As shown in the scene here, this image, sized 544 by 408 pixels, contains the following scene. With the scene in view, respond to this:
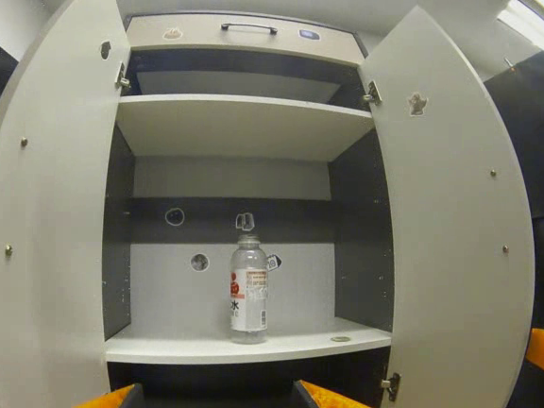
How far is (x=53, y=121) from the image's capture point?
0.21 metres

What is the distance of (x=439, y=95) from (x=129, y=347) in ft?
1.99

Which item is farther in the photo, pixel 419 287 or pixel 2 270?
pixel 419 287

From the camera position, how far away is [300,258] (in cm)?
69.5

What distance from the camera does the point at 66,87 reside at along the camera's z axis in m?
0.23

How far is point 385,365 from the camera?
16.90 inches

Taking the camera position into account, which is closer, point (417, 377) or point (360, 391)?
point (417, 377)

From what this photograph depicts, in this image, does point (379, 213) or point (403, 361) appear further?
point (379, 213)

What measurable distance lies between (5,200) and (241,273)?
0.36 metres

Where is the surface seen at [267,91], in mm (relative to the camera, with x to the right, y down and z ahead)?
(-1, -303, 676)

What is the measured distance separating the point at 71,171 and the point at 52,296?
14.1cm

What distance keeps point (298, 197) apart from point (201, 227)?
0.24m

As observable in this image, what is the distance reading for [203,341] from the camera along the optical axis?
0.44 meters

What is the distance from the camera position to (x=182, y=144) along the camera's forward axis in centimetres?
61.9

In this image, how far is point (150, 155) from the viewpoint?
64.9 centimetres

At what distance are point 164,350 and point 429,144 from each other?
19.78 inches

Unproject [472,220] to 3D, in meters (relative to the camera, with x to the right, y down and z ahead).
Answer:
(0.245, 0.009, 0.312)

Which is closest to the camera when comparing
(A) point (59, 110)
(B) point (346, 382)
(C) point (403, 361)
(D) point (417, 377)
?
(A) point (59, 110)

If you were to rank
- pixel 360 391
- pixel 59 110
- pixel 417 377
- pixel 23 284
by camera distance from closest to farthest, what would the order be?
1. pixel 23 284
2. pixel 59 110
3. pixel 417 377
4. pixel 360 391

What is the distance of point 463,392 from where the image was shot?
0.25 m

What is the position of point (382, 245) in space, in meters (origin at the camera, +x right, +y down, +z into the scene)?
(0.197, 0.075, 0.512)

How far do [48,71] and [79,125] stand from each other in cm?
9.9

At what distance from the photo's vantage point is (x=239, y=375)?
574 millimetres
